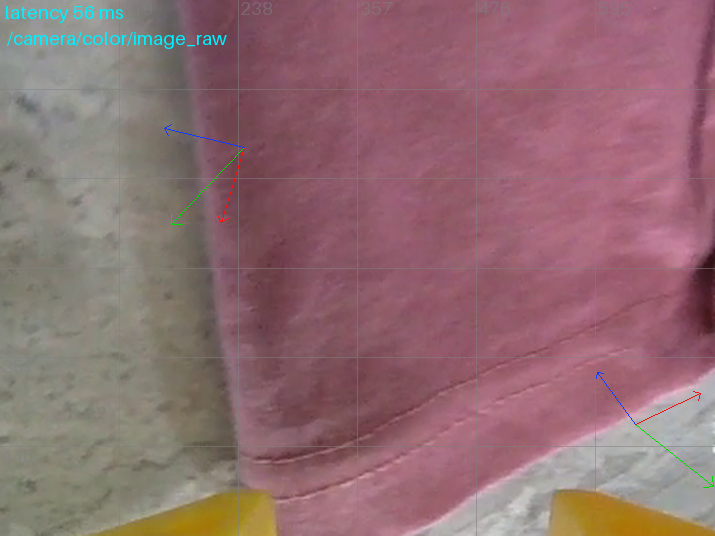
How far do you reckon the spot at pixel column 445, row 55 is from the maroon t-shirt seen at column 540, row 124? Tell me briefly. ~2.1 cm
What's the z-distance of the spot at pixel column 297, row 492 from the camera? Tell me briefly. 10.0 cm or so.
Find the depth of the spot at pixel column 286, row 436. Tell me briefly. The depth is 9.6 cm.
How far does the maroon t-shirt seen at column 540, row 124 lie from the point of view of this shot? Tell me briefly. I'd estimate 10.2 cm.
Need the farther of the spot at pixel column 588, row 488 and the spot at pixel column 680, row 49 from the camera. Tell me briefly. The spot at pixel column 588, row 488 is further away.
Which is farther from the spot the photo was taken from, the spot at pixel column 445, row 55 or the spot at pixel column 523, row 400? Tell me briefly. The farther one is the spot at pixel column 523, row 400.
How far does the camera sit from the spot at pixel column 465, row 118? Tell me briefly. The spot at pixel column 465, row 118 sits about 9.4 cm away.
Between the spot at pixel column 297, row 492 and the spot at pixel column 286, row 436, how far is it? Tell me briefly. ~0.9 cm
